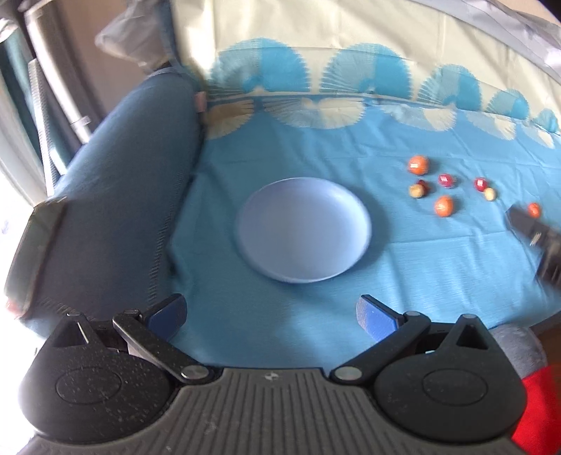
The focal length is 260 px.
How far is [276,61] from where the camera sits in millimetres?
551

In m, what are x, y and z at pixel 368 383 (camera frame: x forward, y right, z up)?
(0.058, 0.026, -0.040)

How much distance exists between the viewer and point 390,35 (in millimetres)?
485

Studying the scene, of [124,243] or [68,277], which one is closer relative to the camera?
[68,277]

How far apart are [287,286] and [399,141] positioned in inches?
16.95

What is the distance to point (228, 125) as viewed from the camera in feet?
2.037

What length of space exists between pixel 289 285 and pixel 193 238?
0.173 metres

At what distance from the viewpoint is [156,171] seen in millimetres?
386

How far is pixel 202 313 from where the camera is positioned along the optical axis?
0.327m

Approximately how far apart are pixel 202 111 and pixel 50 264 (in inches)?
20.61

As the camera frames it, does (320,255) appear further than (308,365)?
Yes

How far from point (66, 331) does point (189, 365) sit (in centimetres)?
5.6

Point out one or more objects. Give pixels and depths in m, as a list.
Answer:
- dark blue fabric armrest (133, 182): 0.334 m

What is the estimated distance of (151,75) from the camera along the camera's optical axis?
0.568 meters

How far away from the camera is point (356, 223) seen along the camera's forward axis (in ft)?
1.285

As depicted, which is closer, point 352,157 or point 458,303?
point 458,303

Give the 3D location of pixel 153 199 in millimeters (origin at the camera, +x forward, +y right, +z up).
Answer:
(363, -181, 52)

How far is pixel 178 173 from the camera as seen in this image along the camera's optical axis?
45.5cm
